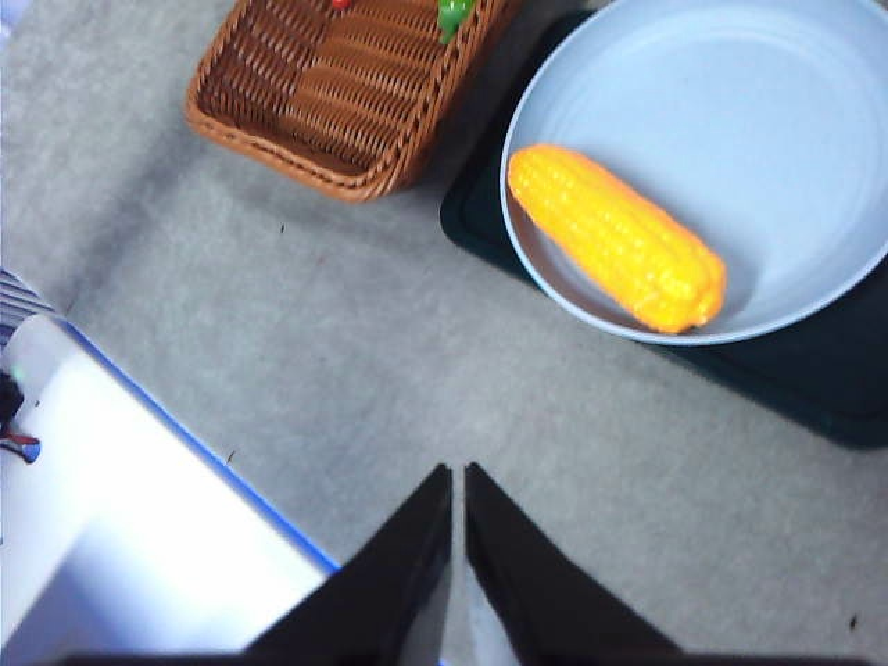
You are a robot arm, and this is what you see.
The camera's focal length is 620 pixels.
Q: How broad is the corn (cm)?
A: To grasp the corn, the gripper must open about 5 cm.
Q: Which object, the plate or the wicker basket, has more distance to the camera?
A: Measured from the camera, the farther of the plate and the wicker basket is the wicker basket.
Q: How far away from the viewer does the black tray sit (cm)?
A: The depth of the black tray is 28 cm.
